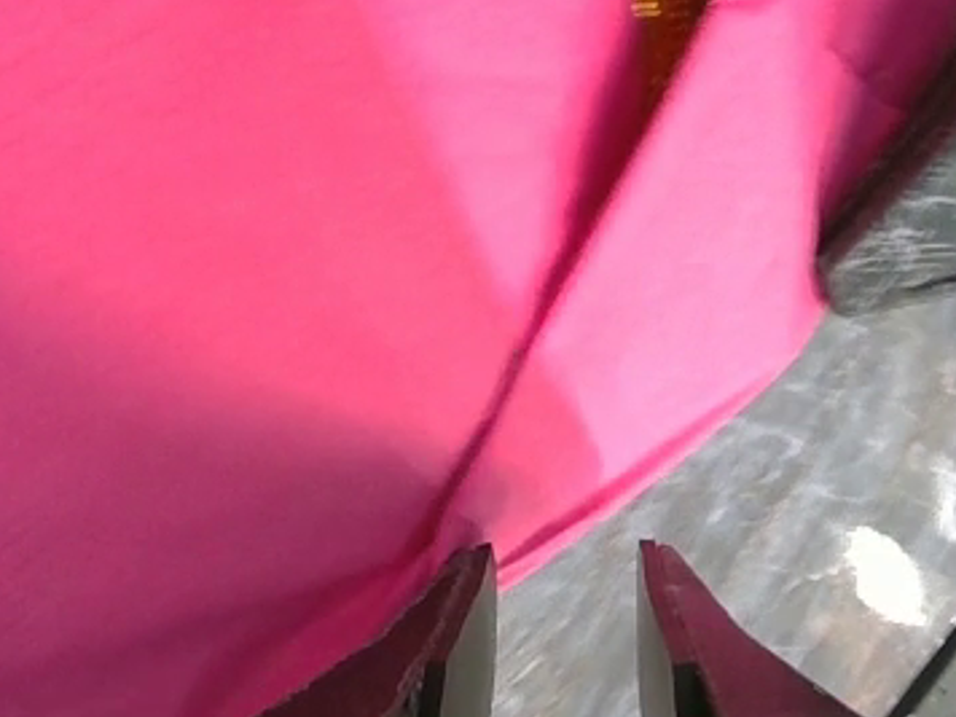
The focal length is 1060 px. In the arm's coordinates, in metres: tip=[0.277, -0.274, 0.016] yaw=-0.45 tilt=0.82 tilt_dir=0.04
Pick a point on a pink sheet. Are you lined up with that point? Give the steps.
Pink sheet: pixel (194, 245)
Going straight down, the gripper lands at: (519, 545)
Gap right in the picture ≈ -0.040 m
Gap up in the picture ≈ 0.056 m
Picture right, in the arm's axes = (cos(yaw), sin(yaw)) = (cos(-0.45), sin(-0.45)) = (0.900, -0.435)
Picture up, in the arm's axes = (-sin(yaw), cos(yaw)) = (0.435, 0.900)
Move = gap right × picture right + gap up × picture up = -0.040 × (0.900, -0.435) + 0.056 × (0.435, 0.900) = (-0.012, 0.068) m
Target = tip + move = (0.277, -0.274) + (-0.012, 0.068) = (0.265, -0.206) m
Distance to move = √((-0.012)² + 0.068²) = 0.069 m
Lined up (within 0.02 m)? 0.069 ≥ 0.02, so no
